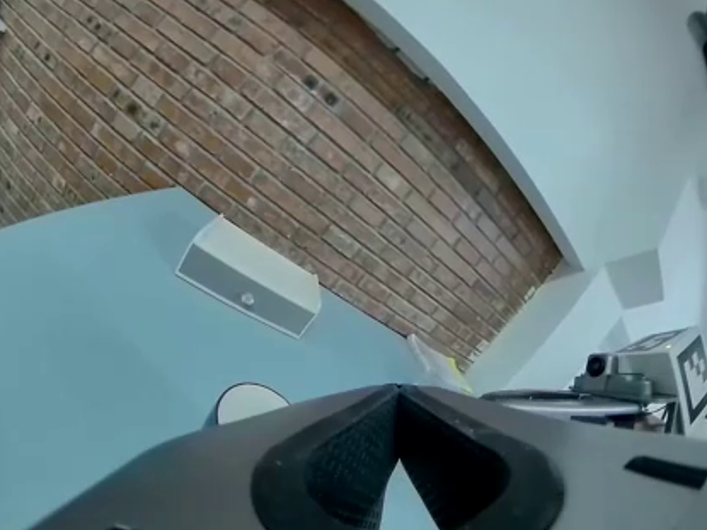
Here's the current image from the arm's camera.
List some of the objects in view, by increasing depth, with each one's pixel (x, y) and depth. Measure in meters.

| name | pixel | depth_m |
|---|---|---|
| black camera | [597, 365] | 0.171 |
| white stool | [241, 401] | 0.172 |
| white drawer box | [224, 261] | 0.362 |

